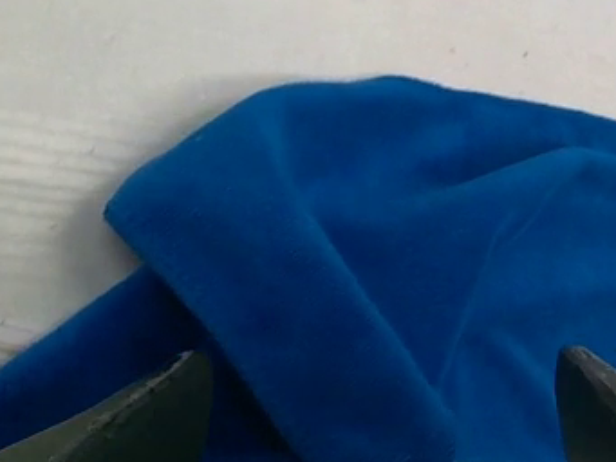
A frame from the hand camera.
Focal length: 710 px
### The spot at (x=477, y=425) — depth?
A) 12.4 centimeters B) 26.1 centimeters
B

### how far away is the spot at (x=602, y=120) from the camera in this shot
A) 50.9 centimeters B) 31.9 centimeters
B

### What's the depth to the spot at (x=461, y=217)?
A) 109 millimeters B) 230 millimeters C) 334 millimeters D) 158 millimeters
B

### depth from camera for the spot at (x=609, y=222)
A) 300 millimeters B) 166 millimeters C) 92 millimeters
A

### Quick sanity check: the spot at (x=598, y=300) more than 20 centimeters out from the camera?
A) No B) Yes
B

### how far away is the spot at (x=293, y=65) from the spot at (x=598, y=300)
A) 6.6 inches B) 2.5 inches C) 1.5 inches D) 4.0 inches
A

